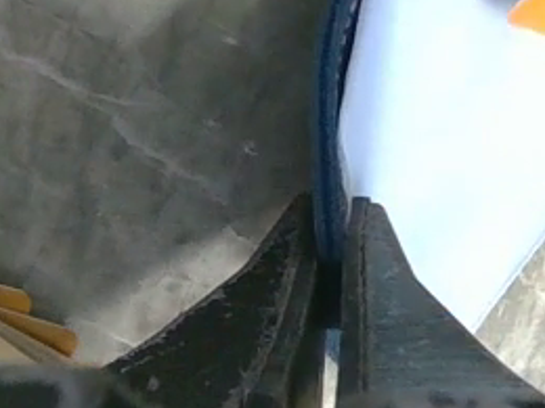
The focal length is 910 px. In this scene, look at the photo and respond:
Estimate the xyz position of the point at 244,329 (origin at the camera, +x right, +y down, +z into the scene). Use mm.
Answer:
(-2, 12, 92)

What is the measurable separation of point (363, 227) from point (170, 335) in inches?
1.65

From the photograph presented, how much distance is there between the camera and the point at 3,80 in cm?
12.1

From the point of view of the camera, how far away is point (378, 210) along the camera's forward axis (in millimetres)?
134

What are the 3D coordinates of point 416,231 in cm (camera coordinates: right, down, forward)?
(2.8, 0.5, 17.7)

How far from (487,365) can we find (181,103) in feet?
0.232

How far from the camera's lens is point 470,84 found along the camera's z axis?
0.165 m

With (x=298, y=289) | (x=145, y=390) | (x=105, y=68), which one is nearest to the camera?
(x=145, y=390)

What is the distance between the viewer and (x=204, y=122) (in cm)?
14.2

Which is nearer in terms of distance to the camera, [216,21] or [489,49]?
[216,21]

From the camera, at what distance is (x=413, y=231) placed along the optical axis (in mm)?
176

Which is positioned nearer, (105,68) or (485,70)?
(105,68)

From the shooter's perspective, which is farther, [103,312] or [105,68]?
[103,312]

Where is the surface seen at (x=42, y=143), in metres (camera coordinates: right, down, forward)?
(-0.031, -0.009, 0.129)

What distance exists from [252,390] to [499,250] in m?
0.132

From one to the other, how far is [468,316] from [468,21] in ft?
0.250

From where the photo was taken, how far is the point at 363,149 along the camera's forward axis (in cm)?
15.9

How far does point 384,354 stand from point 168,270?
0.243 feet

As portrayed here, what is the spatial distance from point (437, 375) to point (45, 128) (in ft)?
0.232

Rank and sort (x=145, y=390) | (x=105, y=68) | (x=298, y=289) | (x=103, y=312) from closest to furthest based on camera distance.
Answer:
(x=145, y=390) < (x=298, y=289) < (x=105, y=68) < (x=103, y=312)

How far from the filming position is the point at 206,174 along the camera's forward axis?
14.8cm

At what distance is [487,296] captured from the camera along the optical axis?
20.4 cm

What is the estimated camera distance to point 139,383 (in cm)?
7.9
